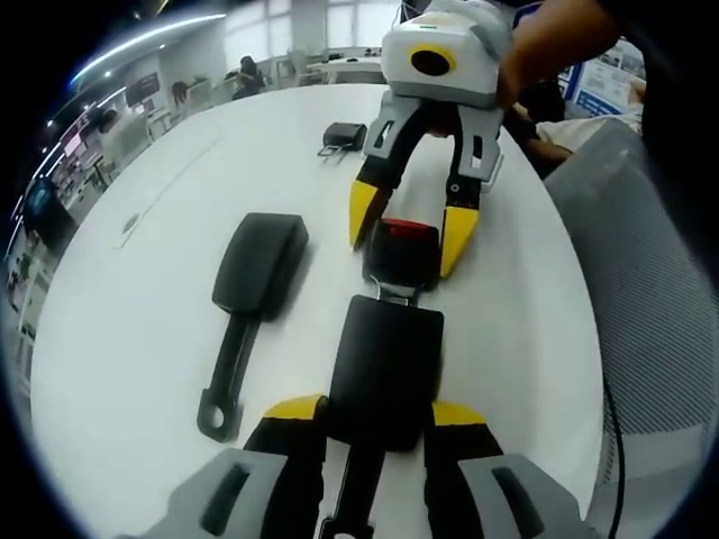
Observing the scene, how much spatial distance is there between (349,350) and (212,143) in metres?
0.48

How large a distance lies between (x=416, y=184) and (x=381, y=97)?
0.41 m

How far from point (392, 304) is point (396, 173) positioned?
0.345 feet

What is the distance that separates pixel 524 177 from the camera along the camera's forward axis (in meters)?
0.26

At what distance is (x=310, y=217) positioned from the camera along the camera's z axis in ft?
0.66

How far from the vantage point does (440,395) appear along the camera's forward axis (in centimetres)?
12.8

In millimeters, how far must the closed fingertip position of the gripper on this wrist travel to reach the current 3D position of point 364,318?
45

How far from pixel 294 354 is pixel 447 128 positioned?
220 millimetres

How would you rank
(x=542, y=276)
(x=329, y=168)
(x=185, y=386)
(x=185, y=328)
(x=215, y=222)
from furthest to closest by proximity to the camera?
1. (x=329, y=168)
2. (x=215, y=222)
3. (x=542, y=276)
4. (x=185, y=328)
5. (x=185, y=386)

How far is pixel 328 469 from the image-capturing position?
4.08 inches

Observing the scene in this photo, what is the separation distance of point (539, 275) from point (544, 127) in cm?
99.1

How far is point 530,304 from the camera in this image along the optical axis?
0.16 meters

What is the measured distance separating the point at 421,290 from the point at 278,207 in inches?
6.10

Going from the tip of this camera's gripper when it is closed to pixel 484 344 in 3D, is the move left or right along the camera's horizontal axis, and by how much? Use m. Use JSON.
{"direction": "right", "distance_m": 0.074}

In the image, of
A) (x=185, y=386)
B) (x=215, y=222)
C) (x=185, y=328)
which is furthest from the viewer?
(x=215, y=222)

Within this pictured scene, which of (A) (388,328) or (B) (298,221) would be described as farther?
(B) (298,221)

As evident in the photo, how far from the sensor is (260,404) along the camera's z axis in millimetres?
122

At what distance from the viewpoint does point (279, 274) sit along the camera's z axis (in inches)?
5.76

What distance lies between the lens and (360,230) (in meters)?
0.17

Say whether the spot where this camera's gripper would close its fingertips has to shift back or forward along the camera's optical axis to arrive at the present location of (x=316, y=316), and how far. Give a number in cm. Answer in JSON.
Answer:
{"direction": "forward", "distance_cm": 3.7}

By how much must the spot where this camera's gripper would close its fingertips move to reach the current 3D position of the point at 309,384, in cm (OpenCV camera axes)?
(-3.9, -0.3, 1.5)

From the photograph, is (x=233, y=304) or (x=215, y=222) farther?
(x=215, y=222)

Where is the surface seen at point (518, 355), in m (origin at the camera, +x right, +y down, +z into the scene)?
(0.104, 0.045, 0.139)

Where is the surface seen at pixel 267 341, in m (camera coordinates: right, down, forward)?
(-0.066, 0.033, 0.143)

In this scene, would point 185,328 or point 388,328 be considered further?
point 185,328

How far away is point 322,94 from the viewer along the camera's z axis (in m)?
0.46

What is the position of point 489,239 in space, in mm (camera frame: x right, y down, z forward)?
(108, -46, 192)
